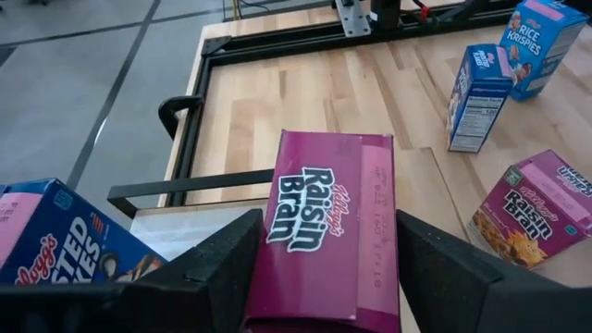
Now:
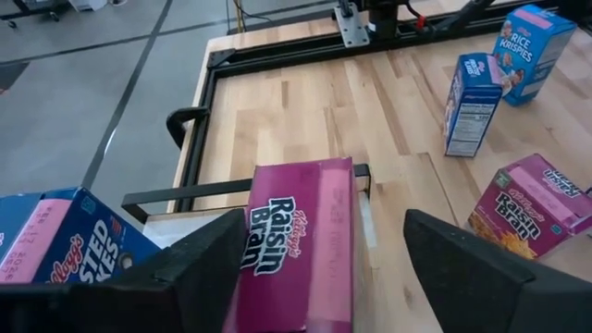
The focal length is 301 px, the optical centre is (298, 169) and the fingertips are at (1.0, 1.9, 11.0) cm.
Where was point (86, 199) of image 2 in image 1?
[60, 193]
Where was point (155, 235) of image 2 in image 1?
[145, 231]
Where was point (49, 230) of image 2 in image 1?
[14, 230]
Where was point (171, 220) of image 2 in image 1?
[162, 215]
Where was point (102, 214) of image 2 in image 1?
[80, 210]
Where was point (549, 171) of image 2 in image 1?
[564, 168]
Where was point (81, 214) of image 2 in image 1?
[54, 210]
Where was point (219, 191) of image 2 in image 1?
[214, 185]
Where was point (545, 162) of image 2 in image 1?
[559, 159]
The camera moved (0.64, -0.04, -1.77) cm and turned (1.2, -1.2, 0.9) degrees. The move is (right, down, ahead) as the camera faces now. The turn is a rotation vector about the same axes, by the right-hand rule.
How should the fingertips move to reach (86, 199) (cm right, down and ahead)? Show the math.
In image 1: (60, 193)
Lens distortion: small
Without the rotation = (60, 193) rotated by (-1.2, 1.2, -0.9) degrees = (70, 203)
Shift in x = 70 − 86 = -16 px
Pixels from centre = 70 − 298 = -228 px
Depth = (focal length × move right − pixels from centre × move ahead) / shift = (301 × 0.64 − (-228) × (-1.77)) / (-16) = (192.64 − 403.56) / (-16) = -210.92 / (-16) = 13.2 cm
Right of the camera = (x − centre x) × depth / focal length = (86 − 298) × 13.2 / 301 = -9.3 cm
Down from the camera = (y − centre y) × depth / focal length = (199 − 169) × 13.2 / 301 = 1.3 cm
Offset = (right, down, depth) − fingertips = (-9.3, 1.3, 13.2) − (1.0, 1.9, 11.0) = (-10.3, -0.6, 2.2) cm
Between the fingers? no
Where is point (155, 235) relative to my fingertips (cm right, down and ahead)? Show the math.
In image 1: (145, 231)
Lens distortion: small
Without the rotation = (145, 231) rotated by (-1.2, 1.2, -0.9) degrees = (153, 239)
Shift in y = 239 − 235 = 4 px, too small to triangulate
Depth by eye ≈ 25.5 cm
Right of the camera = (x − centre x) × depth / focal length = (155 − 298) × 25.5 / 301 = -12.1 cm
Down from the camera = (y − centre y) × depth / focal length = (235 − 169) × 25.5 / 301 = 5.6 cm
Offset = (right, down, depth) − fingertips = (-12.1, 5.6, 25.5) − (1.0, 1.9, 11.0) = (-13.1, 3.7, 14.5) cm
Between the fingers? no
